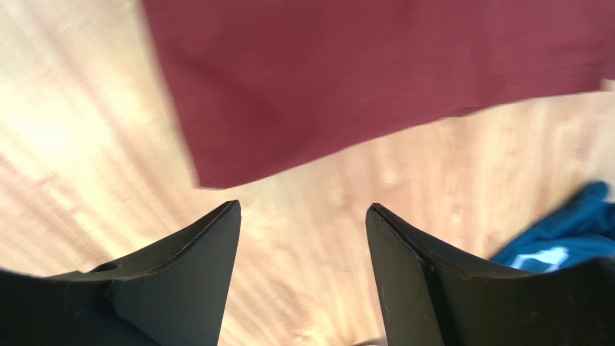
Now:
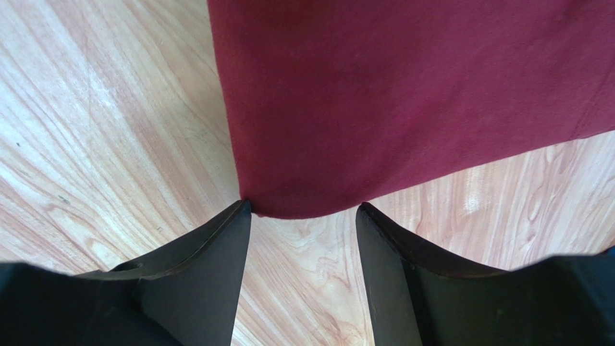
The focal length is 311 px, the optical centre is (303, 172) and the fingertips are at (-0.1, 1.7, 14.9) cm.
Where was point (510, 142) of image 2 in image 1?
[391, 118]
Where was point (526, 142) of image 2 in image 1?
[407, 119]
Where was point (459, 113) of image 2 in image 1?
[341, 97]
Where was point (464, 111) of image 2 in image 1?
[345, 96]
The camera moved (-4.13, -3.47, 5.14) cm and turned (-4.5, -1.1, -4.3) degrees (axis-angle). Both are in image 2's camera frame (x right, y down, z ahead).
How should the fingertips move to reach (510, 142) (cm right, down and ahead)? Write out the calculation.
In image 1: (391, 118)
Lens distortion: small
Without the rotation = (391, 118) rotated by (4.5, 1.1, 4.3) degrees = (404, 99)
Shift in x = 404 − 510 = -106 px
Pixels from centre = 404 − 303 = 101 px
Depth = (focal length × move right − pixels from centre × move ahead) ÷ shift = (311 × (-4.13) − 101 × 5.14) ÷ (-106) = (-1284.43 − 519.14) ÷ (-106) = -1803.57 ÷ (-106) = 17.0 cm
Right of the camera ≈ 11.5 cm
Down from the camera ≈ -1.6 cm
Offset = (right, down, depth) − fingertips = (11.5, -1.6, 17.0) − (-0.1, 1.7, 14.9) = (11.6, -3.3, 2.1) cm
Would the fingertips close on that exact spot? no
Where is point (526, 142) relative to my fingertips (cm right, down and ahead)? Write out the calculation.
In image 1: (407, 119)
Lens distortion: small
Without the rotation = (407, 119) rotated by (4.5, 1.1, 4.3) degrees = (420, 101)
Shift in x = 420 − 526 = -106 px
Pixels from centre = 420 − 303 = 117 px
Depth = (focal length × move right − pixels from centre × move ahead) ÷ shift = (311 × (-4.13) − 117 × 5.14) ÷ (-106) = (-1284.43 − 601.38) ÷ (-106) = -1885.81 ÷ (-106) = 17.8 cm
Right of the camera ≈ 13.0 cm
Down from the camera ≈ -1.7 cm
Offset = (right, down, depth) − fingertips = (13.0, -1.7, 17.8) − (-0.1, 1.7, 14.9) = (13.1, -3.4, 2.9) cm
Would the fingertips close on that exact spot? no
